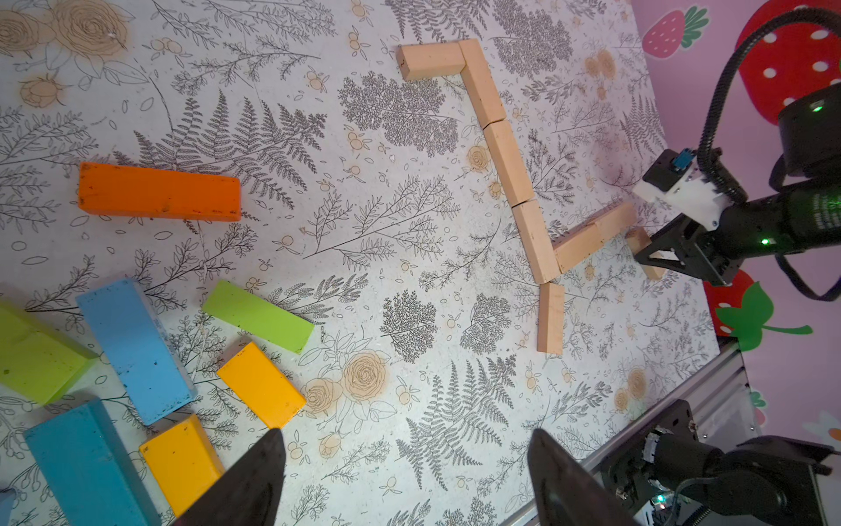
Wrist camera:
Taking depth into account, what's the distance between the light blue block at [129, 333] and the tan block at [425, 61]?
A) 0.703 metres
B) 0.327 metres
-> B) 0.327 metres
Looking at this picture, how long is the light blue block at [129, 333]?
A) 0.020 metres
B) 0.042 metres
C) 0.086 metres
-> C) 0.086 metres
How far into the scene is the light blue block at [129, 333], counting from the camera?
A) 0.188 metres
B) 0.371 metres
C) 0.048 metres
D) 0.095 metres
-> A) 0.188 metres
